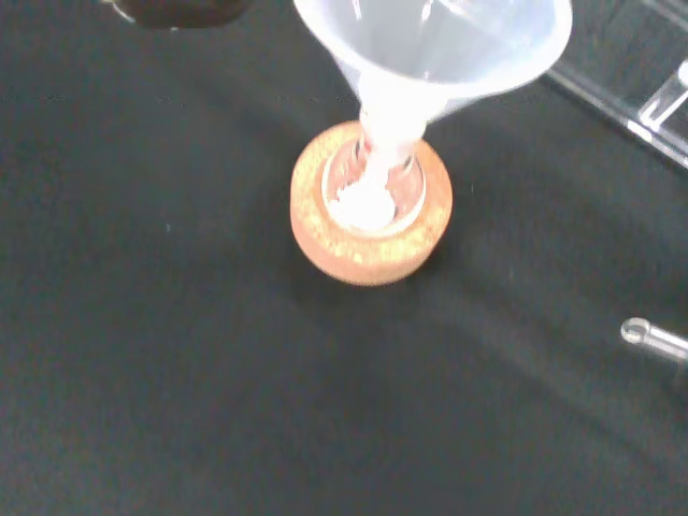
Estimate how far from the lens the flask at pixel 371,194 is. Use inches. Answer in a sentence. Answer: The image puts the flask at pixel 371,194 at a depth of 12.0 inches.
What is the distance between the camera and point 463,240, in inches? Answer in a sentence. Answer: Point 463,240 appears at a camera distance of 13.6 inches.
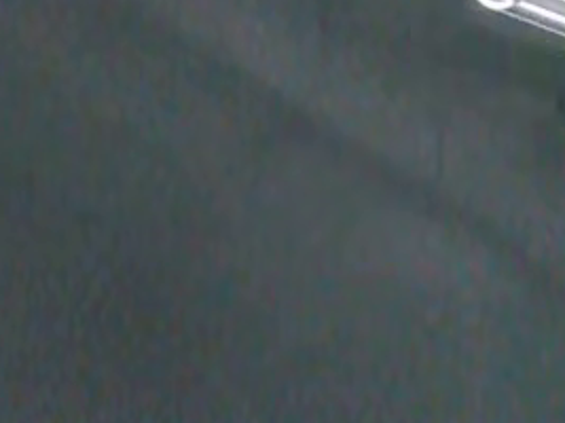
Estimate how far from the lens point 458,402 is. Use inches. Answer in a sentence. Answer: The image puts point 458,402 at a depth of 11.8 inches.
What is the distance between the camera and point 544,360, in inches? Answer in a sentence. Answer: Point 544,360 appears at a camera distance of 12.1 inches.
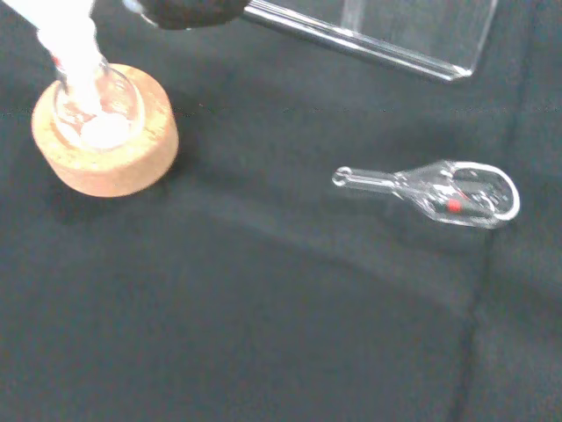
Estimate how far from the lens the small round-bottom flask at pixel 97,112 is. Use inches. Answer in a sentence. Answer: The image puts the small round-bottom flask at pixel 97,112 at a depth of 12.0 inches.
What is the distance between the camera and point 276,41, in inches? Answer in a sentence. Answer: Point 276,41 appears at a camera distance of 15.3 inches.
